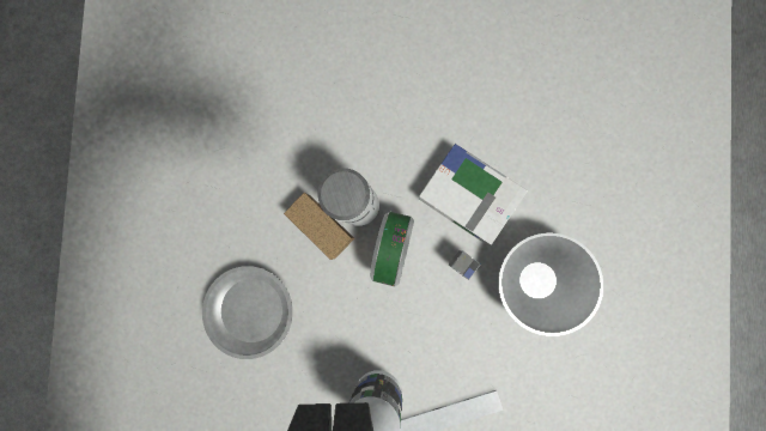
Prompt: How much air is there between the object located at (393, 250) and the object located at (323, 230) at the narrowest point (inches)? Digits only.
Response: 1.4

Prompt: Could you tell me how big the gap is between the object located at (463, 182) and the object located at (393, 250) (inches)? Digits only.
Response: 1.0

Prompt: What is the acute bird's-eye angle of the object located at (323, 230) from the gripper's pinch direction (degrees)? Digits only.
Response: 45

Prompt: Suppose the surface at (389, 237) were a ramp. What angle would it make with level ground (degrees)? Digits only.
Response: 17

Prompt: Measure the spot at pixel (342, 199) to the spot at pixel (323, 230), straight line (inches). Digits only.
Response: 4.3

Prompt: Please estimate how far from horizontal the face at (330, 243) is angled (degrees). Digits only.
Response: 0

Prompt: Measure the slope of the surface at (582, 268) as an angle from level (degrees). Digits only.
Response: 60

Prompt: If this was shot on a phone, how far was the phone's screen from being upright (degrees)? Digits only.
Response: 85

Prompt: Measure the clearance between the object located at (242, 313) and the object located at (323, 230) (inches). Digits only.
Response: 2.6

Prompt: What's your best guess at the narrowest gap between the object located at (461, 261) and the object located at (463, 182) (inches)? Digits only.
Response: 1.0

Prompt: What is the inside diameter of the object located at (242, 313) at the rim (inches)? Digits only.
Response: 4.2

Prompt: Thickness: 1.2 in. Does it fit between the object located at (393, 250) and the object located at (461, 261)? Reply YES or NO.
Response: YES.

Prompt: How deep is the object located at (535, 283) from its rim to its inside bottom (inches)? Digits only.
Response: 2.0

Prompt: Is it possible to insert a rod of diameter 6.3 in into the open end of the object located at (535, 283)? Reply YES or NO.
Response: NO.

